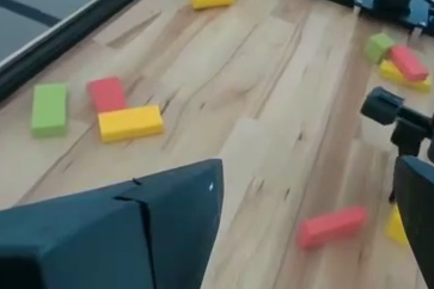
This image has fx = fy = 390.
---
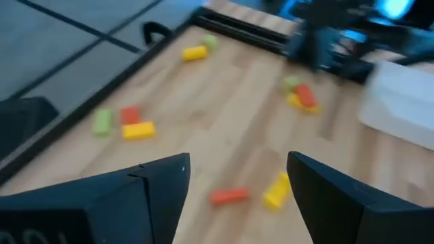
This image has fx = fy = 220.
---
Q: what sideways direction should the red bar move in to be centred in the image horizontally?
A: left
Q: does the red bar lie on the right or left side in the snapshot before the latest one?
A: left
